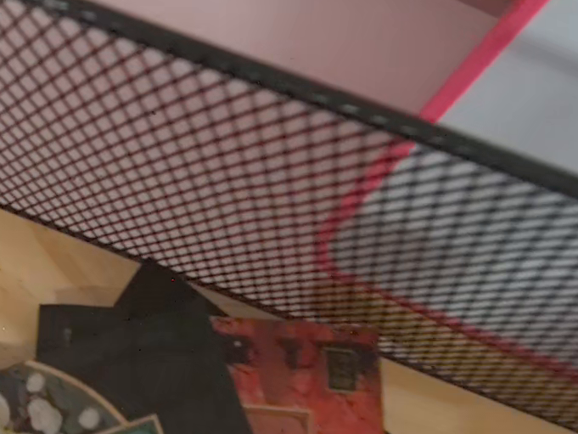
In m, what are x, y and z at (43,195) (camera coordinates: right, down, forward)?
(-0.063, -0.006, 0.143)

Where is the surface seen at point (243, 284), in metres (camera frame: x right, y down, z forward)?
(-0.013, 0.017, 0.165)

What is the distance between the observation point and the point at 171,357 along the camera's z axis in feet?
0.46

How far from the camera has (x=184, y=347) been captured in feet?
0.47

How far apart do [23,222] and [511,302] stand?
11.7 cm

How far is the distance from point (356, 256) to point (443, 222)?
23 mm

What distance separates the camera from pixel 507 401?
191mm

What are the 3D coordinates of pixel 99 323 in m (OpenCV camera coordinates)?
(-0.049, 0.026, 0.146)

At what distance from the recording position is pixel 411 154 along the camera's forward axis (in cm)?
11.1

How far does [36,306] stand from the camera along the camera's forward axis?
0.476 ft

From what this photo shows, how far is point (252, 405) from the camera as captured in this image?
0.15 m

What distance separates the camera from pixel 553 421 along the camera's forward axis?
19.6 cm

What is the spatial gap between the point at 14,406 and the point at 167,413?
0.04m

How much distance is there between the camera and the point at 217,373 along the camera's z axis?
14.5 centimetres

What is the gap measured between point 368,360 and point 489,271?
4.3 cm

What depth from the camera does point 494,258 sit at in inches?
5.31
